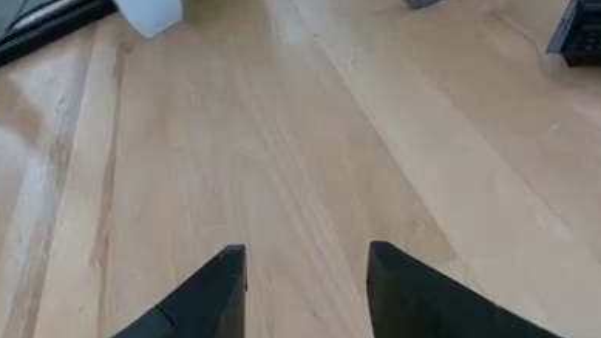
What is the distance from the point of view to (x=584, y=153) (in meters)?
0.256

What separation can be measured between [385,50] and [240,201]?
165 millimetres

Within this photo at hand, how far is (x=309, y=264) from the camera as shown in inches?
10.16

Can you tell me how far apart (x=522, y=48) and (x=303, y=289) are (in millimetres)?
211

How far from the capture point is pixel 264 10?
1.660 ft

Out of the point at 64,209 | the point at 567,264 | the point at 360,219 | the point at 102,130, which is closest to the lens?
the point at 567,264

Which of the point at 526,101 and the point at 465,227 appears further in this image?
the point at 526,101

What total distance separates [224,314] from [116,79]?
483 mm

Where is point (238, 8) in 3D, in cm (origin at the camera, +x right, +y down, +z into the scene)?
(-6.7, -17.1, 53.1)

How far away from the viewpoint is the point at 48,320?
11.26 inches

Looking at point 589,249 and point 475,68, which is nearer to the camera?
point 589,249

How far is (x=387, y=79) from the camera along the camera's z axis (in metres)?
0.353

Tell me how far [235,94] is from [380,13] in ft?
0.455

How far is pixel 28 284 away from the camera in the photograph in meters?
0.315

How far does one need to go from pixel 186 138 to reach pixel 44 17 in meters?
0.462

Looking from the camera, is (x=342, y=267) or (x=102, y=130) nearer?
(x=342, y=267)

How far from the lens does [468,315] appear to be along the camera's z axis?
7.3cm

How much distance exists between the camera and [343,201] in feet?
0.926

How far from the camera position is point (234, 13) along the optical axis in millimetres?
526

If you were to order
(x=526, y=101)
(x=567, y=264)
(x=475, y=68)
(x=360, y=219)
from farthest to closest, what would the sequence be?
(x=475, y=68) → (x=526, y=101) → (x=360, y=219) → (x=567, y=264)

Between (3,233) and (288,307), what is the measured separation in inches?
10.14

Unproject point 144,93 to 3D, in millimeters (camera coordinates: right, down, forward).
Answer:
(-147, -71, 461)

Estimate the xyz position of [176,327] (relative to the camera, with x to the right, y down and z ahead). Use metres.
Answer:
(-0.017, 0.021, 0.065)
